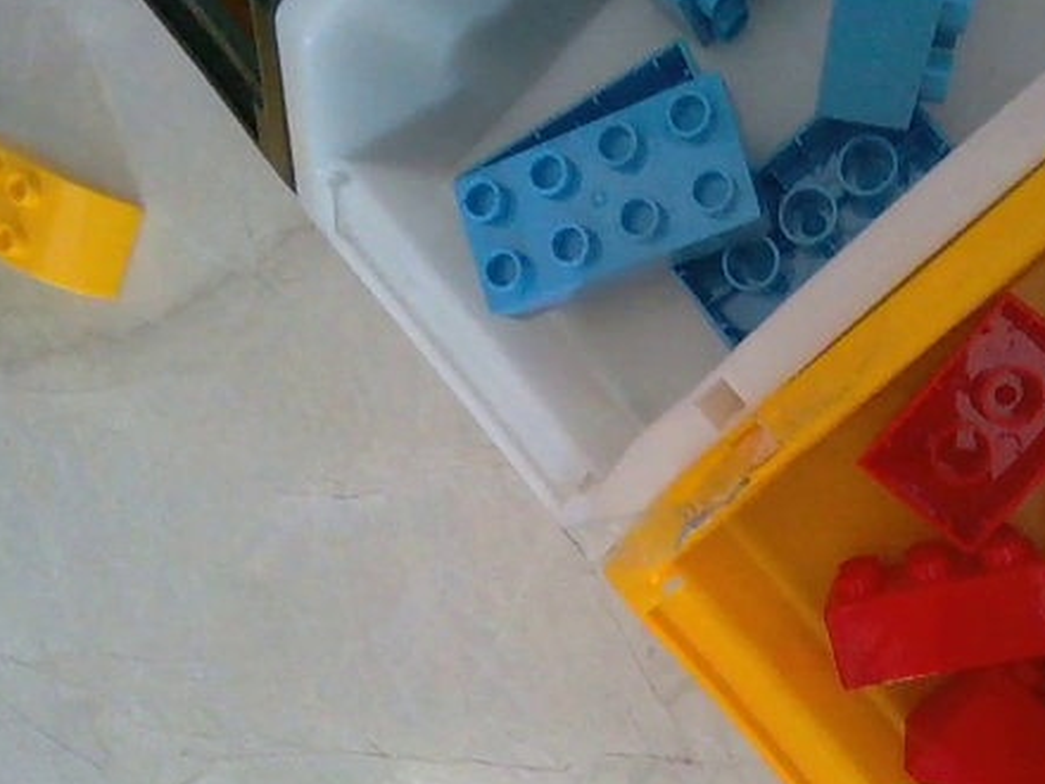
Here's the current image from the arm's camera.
How far should the jaws open to grab the light blue lego located at [642, 186] (cm)? -> 3.3 centimeters
From this vantage point, how far off is the yellow container located at [727, 566] (cm)? -> 22.2 centimeters
Next: overall length of the light blue lego located at [642, 186]. (in cm) -> 6.2 centimeters
